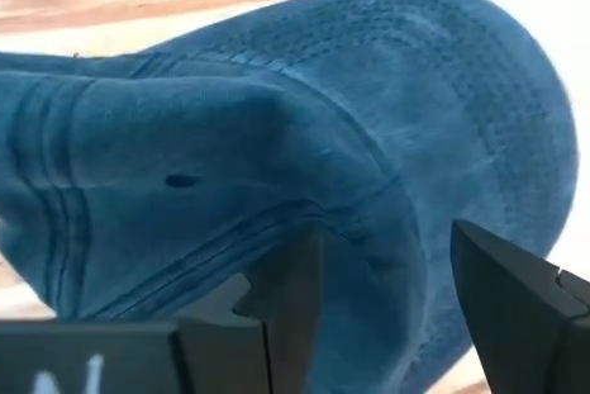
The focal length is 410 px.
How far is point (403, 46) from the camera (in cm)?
14.8
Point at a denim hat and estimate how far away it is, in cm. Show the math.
Location: (355, 110)
Opposite edges: (0, 249), (577, 160)
Apparent span = √((577 - 0)² + (249 - 160)²) = 584 px
Real span ≈ 20.6 cm
Distance = focal length × real span / apparent span = 410 × 20.6 / 584 = 14.5 cm
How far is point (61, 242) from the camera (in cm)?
12.6
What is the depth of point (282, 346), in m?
0.067
